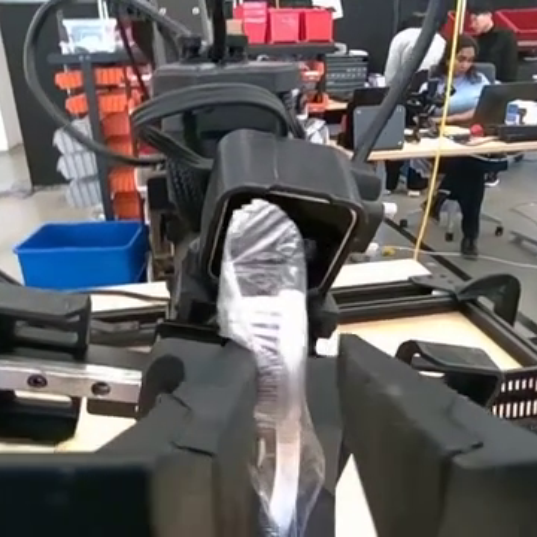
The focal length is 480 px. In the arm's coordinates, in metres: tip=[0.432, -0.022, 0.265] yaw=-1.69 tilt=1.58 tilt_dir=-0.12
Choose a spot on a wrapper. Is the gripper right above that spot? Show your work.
Wrapper: pixel (246, 315)
Going straight down, the gripper lands at: (295, 509)
Gap right in the image ≈ -0.011 m
Gap up in the image ≈ 0.004 m
Image right, in the arm's axes = (cos(yaw), sin(yaw)) = (cos(-1.69), sin(-1.69)) = (-0.119, -0.993)
Image up, in the arm's axes = (-sin(yaw), cos(yaw)) = (0.993, -0.119)
Move = gap right × image right + gap up × image up = -0.011 × (-0.119, -0.993) + 0.004 × (0.993, -0.119) = (0.005, 0.010) m
Target = tip + move = (0.432, -0.022) + (0.005, 0.010) = (0.437, -0.012) m
Distance to move = √(0.005² + 0.010²) = 0.011 m
Lined up (within 0.02 m)? 0.011 < 0.02, so yes
